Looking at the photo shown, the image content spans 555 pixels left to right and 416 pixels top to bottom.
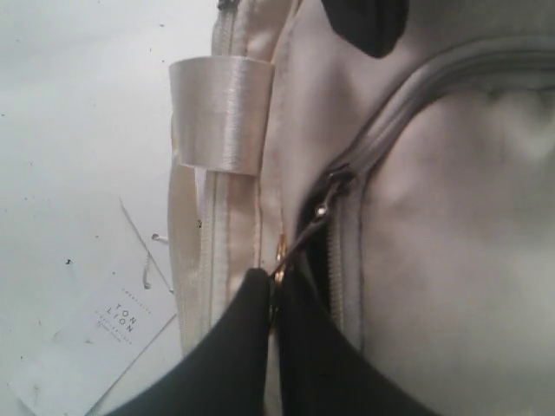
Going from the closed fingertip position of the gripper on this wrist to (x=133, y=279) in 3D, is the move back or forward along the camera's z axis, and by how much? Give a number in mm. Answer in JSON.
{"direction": "forward", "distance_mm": 120}

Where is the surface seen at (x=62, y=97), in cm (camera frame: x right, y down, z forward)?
(-12.7, -5.6, 25.8)

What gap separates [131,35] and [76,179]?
9.1 cm

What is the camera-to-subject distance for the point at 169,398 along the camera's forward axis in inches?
2.41

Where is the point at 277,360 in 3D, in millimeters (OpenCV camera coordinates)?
(0, 42, 107)

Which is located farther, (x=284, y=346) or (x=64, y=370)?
(x=64, y=370)

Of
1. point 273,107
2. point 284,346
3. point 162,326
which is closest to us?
point 284,346

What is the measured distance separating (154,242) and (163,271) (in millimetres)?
17

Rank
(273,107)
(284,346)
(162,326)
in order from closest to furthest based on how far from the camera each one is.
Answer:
(284,346)
(273,107)
(162,326)

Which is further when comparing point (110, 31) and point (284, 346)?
point (110, 31)

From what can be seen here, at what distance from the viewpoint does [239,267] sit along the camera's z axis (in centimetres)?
14.1

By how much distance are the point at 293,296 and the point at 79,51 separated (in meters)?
0.227

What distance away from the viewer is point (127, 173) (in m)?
0.248

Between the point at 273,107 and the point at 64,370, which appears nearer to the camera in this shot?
the point at 273,107

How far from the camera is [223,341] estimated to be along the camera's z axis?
80 millimetres

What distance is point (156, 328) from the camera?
0.774 feet

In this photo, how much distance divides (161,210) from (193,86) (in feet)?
0.377

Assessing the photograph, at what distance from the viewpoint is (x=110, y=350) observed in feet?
0.784

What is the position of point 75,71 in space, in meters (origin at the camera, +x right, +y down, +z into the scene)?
(-0.120, -0.071, 0.258)

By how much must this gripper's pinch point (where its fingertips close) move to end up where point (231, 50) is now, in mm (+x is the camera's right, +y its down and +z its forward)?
(-13, -76, 15)

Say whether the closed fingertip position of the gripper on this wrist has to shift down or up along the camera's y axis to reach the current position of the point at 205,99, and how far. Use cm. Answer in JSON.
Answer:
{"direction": "up", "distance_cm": 6.2}

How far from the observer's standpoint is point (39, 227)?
0.257 meters

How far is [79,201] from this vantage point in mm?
253

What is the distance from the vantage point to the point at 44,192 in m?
0.257

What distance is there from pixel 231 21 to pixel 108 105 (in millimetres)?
146

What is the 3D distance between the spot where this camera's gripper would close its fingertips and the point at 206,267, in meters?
0.032

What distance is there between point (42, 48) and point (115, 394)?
0.206 m
